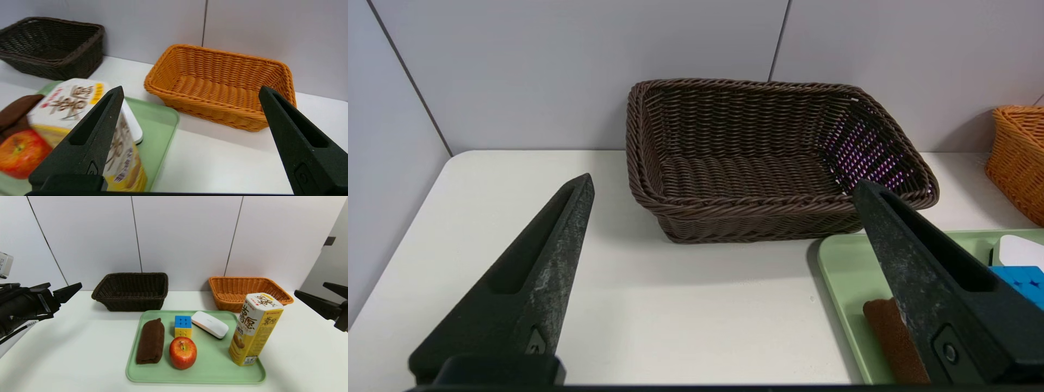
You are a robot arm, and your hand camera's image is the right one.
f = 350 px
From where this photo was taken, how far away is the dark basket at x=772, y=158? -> Estimated at 47.9 centimeters.
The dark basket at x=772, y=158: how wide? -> It measures about 19.2 centimeters.
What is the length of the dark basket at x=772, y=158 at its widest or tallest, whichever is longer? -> 29.8 centimeters.
